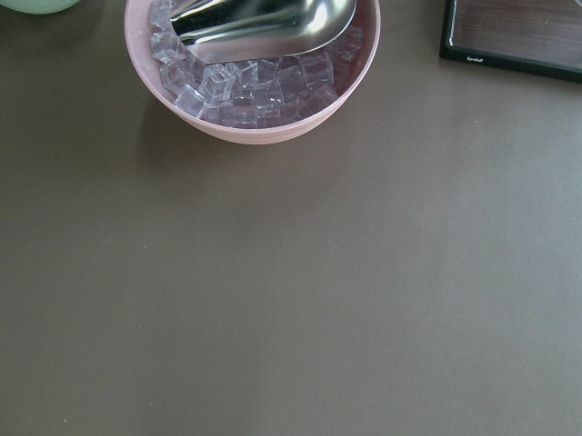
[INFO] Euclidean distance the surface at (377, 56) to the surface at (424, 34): 2 inches
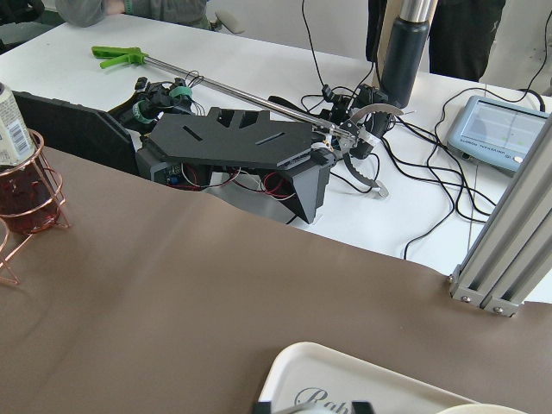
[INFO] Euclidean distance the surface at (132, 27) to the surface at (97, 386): 43 inches
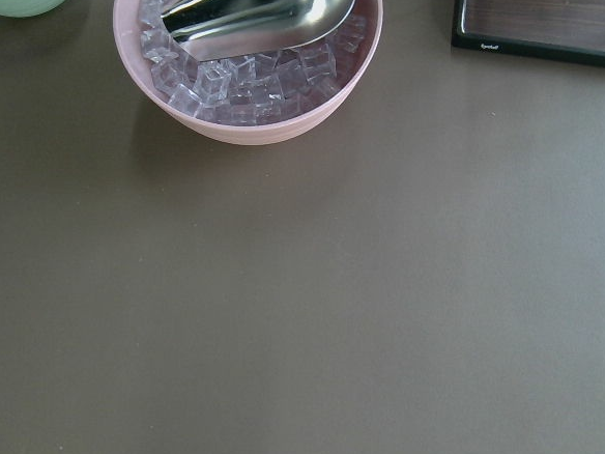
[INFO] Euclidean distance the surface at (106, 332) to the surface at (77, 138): 7 inches
